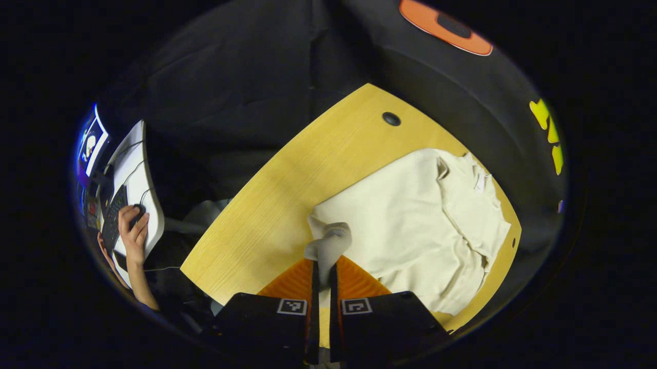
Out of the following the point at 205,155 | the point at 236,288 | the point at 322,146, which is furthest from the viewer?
the point at 205,155

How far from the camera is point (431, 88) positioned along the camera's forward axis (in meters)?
0.32

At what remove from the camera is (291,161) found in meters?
0.29

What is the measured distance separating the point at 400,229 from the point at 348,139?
0.731ft

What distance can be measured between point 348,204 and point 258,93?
0.58 meters

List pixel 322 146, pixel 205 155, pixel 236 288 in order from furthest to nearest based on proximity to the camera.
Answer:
1. pixel 205 155
2. pixel 322 146
3. pixel 236 288

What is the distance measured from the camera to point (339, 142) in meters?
0.32

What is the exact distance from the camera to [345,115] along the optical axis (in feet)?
1.16

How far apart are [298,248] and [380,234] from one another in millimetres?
131

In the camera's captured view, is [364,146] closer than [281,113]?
Yes

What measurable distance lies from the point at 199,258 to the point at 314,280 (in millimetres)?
243

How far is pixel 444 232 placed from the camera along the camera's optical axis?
25.5 cm

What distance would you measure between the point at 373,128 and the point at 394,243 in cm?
27.9

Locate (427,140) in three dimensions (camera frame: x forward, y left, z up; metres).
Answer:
(0.361, -0.263, 0.141)

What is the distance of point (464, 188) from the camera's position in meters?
0.29

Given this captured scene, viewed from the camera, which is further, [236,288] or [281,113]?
[281,113]

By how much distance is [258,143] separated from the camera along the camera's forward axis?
30.73 inches

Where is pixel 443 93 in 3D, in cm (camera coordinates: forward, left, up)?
(30.2, -33.0, 30.5)

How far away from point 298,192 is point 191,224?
89.5 centimetres

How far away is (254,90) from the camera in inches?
18.29

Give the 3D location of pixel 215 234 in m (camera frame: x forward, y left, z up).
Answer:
(0.216, 0.186, -0.089)

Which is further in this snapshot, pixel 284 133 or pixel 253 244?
pixel 284 133

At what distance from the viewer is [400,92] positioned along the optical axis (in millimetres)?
410
